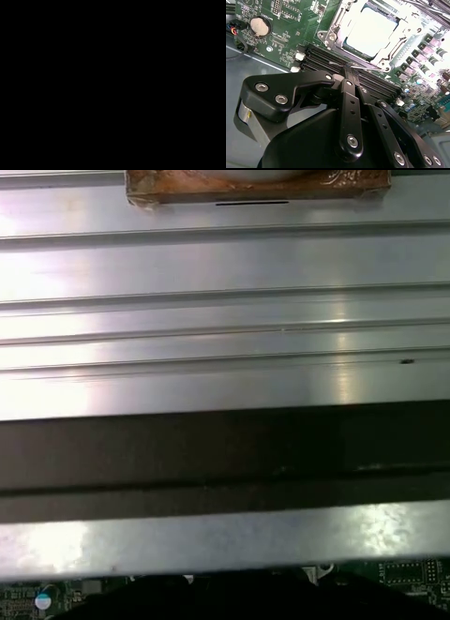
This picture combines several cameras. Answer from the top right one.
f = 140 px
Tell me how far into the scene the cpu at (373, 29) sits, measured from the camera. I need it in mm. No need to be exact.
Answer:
Roughly 148 millimeters
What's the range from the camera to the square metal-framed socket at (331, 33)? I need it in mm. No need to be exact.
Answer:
Roughly 155 millimeters
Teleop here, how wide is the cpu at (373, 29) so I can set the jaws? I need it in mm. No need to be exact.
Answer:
Roughly 41 millimeters
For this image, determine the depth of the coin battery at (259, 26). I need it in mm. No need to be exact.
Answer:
Roughly 154 millimeters
